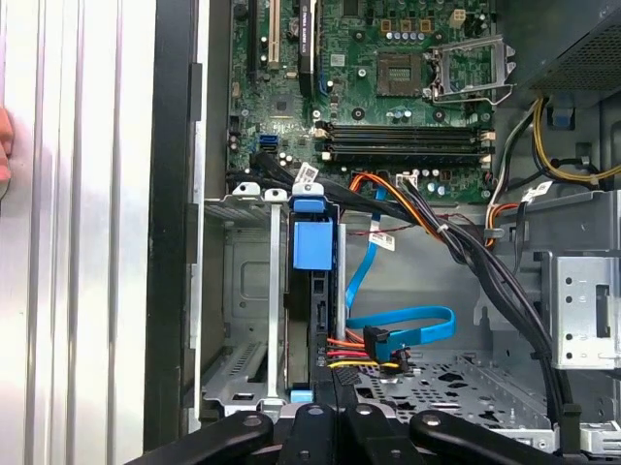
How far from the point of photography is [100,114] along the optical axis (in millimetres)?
381

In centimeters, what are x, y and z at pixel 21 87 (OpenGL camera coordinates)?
(-29.0, 15.2, -38.4)

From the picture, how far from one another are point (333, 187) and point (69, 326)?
0.294m

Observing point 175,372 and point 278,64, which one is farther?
point 278,64

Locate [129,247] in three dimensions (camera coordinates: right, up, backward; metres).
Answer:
(-0.176, -0.009, -0.375)

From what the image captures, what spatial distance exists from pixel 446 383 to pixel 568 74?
0.862 feet

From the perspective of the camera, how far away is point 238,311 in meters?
0.366

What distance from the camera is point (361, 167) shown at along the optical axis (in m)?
0.353

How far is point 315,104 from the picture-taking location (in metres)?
0.359

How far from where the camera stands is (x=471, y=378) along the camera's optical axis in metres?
0.314

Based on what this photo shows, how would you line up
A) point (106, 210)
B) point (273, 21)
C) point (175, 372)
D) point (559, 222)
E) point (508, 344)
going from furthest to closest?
point (106, 210), point (273, 21), point (508, 344), point (559, 222), point (175, 372)

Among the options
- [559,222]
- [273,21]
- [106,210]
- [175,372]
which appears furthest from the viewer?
[106,210]

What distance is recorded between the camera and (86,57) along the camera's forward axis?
0.384 meters

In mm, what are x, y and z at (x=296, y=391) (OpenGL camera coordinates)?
(-7, -84, -208)

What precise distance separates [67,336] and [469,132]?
1.406ft

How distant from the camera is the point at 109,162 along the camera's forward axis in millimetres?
379

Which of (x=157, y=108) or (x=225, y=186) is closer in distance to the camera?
(x=157, y=108)

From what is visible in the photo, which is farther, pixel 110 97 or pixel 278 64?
pixel 110 97

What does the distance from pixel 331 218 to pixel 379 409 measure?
11.9 cm

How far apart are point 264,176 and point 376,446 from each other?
0.802 feet

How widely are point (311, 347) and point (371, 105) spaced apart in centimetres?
24.1

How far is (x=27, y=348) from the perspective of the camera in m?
0.370

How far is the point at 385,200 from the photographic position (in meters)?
0.316
